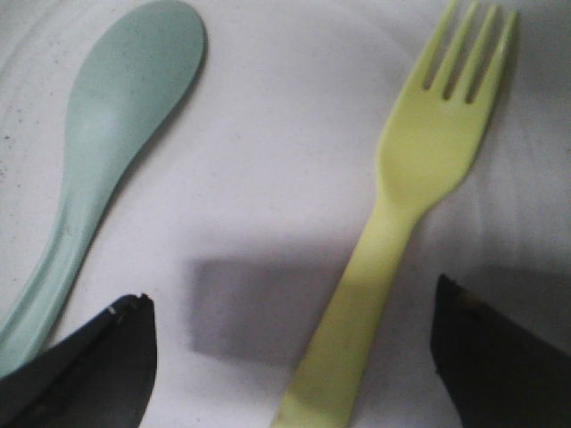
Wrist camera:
In this picture, how far from the camera is pixel (318, 226) in cm? Answer: 13.9 cm.
Pixel (168, 308) is it farther from camera than pixel (79, 354)? Answer: Yes.
Find the depth of pixel (124, 130). Use cm. Answer: 14.0 cm.
Based on this photo, what's the distance between pixel (168, 308) and pixel (124, 130) in cm? Answer: 6.1 cm.
Could you estimate how far pixel (302, 387) is from the camera in cm? Answer: 13.1 cm.
Quick sanity check: pixel (117, 152) more than 8 cm out from the camera? Answer: Yes.
